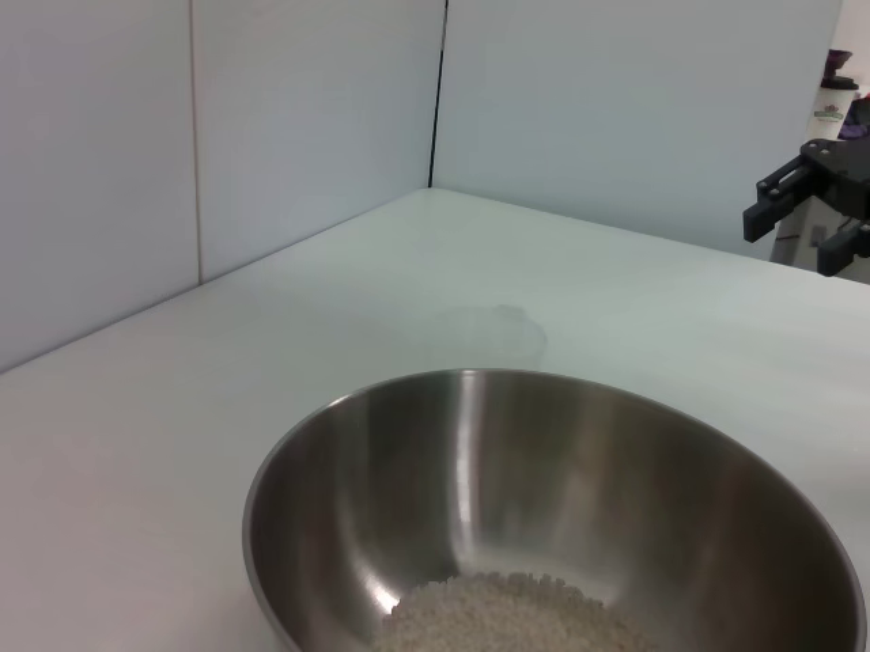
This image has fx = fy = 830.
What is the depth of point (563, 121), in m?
0.91
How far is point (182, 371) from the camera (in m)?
0.56
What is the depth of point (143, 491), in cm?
44.4
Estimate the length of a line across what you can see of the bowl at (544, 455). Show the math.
Actual size ≈ 22.1 cm
Edges: (245, 510), (817, 510)
Apparent size = 817 − 245 = 572 px
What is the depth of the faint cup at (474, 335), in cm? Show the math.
Actual size ≈ 8.7 cm
Edges: (435, 335), (545, 337)
Apparent size = √((545 − 435)² + (337 − 335)²) = 110 px
Distance from the camera = focal length × actual size ÷ apparent size = 830 × 8.7 ÷ 110 = 65.6 cm
